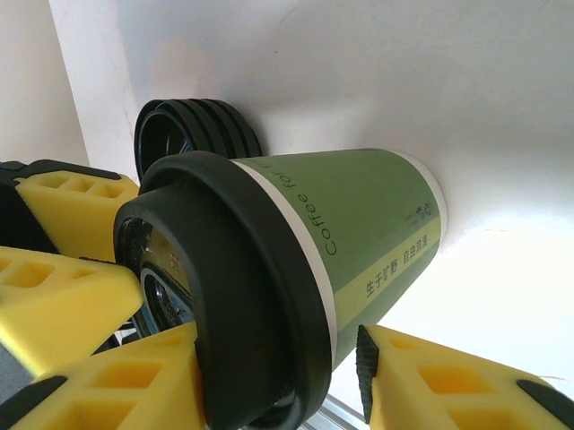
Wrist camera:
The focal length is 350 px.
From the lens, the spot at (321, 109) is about 193mm away.
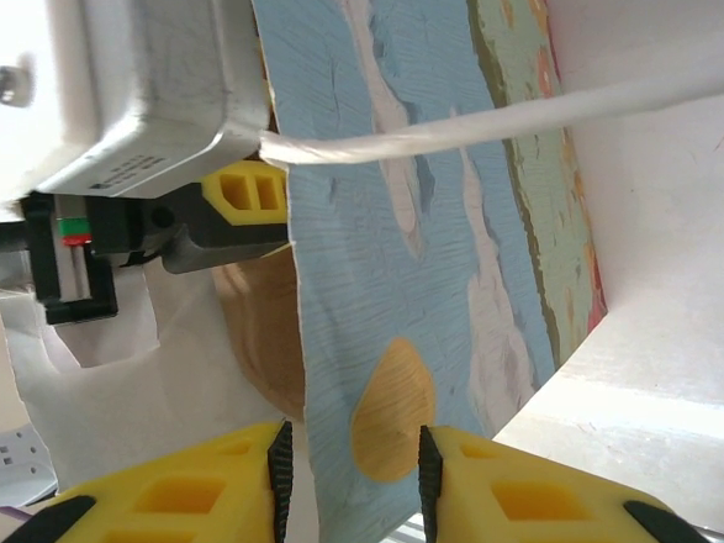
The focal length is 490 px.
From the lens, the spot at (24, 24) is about 61mm away.
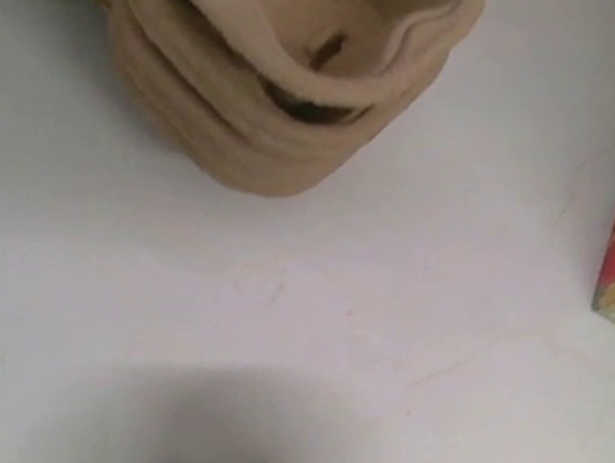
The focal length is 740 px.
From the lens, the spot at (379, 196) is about 353mm away.
